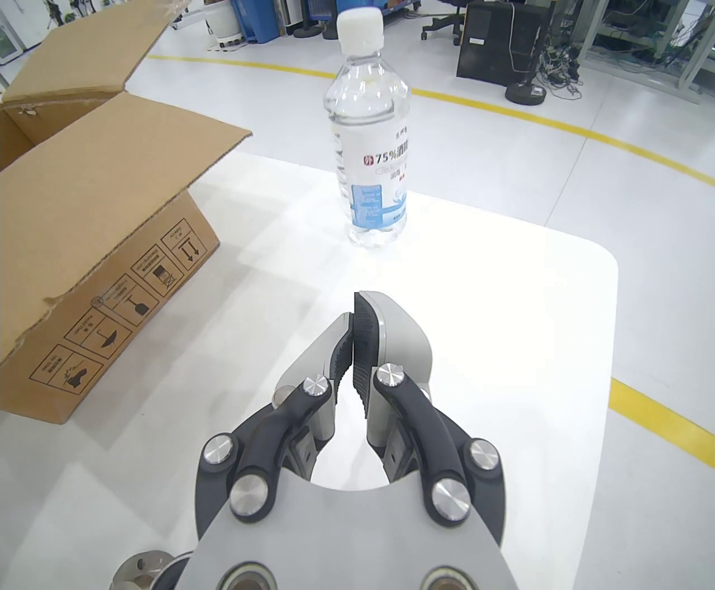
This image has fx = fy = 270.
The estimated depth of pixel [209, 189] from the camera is 39.1 centimeters.
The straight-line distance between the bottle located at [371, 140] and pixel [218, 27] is 406.5 centimeters.
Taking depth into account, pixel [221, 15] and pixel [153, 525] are 420.0 centimeters apart.
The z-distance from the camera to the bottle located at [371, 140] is 20.9 centimeters.
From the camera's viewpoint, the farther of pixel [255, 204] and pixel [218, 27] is pixel [218, 27].
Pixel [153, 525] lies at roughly 17.9 centimeters from the camera.
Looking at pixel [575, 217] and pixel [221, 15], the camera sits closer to pixel [575, 217].
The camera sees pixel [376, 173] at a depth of 23.3 centimeters.
